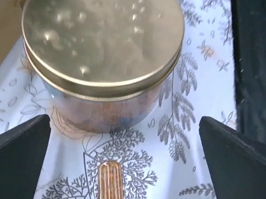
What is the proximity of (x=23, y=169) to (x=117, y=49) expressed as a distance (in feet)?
0.226

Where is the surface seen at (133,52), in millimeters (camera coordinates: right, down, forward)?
(0, -22, 120)

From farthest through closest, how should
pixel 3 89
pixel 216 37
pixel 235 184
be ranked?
pixel 216 37
pixel 3 89
pixel 235 184

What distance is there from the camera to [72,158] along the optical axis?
6.31 inches

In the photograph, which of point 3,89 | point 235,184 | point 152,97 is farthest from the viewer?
point 3,89

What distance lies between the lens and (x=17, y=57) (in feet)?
0.622

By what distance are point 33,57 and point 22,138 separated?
0.121 feet

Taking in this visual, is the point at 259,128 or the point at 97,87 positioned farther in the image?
the point at 259,128

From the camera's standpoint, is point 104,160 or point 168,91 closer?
point 104,160

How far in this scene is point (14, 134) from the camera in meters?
0.109

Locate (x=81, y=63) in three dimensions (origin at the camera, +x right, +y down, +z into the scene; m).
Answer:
(-0.023, -0.017, 0.115)

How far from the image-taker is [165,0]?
0.431 feet

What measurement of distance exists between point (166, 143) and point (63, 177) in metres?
0.068

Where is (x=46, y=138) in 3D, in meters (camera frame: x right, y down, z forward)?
(-0.049, 0.022, 0.145)

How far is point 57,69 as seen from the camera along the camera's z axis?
113 mm

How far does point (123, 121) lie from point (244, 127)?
0.287 feet

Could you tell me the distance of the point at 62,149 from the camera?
162mm

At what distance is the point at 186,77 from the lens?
0.634ft

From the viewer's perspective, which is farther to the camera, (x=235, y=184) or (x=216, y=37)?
(x=216, y=37)

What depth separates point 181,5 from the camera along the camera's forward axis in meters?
0.228

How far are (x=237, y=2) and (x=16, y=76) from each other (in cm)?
20.4

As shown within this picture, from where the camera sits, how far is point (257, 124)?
0.182m

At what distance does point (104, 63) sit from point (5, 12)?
0.099 m
